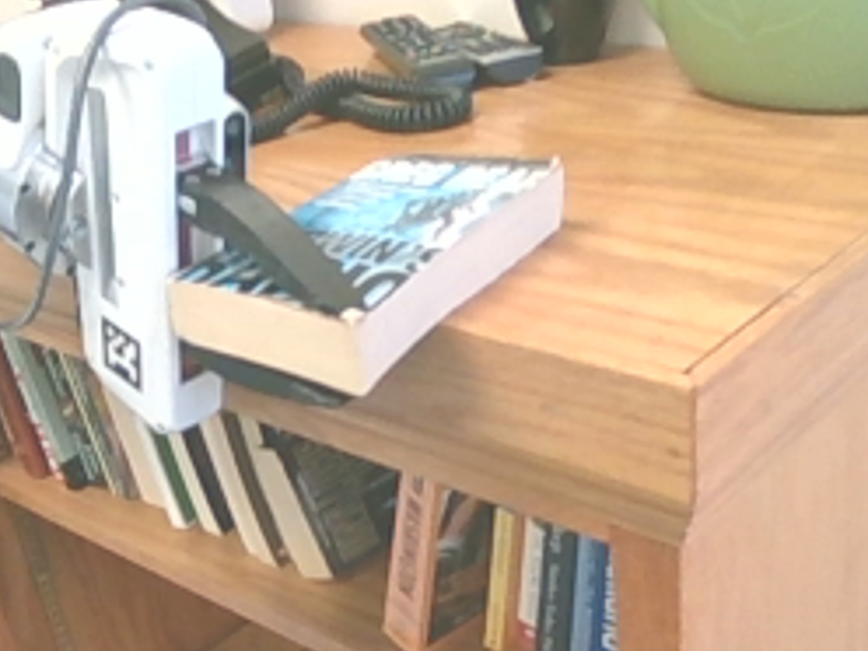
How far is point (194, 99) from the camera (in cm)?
58.5
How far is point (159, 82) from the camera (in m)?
0.57
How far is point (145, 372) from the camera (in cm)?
67.9
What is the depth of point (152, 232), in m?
0.62
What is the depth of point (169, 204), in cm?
60.6
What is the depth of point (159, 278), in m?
0.63
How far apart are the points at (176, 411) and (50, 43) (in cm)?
17.9
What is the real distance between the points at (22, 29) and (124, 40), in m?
0.06
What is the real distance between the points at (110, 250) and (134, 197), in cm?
4.7
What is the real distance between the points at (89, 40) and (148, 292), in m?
0.12
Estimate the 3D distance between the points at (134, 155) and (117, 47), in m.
0.05
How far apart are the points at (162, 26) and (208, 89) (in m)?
0.03
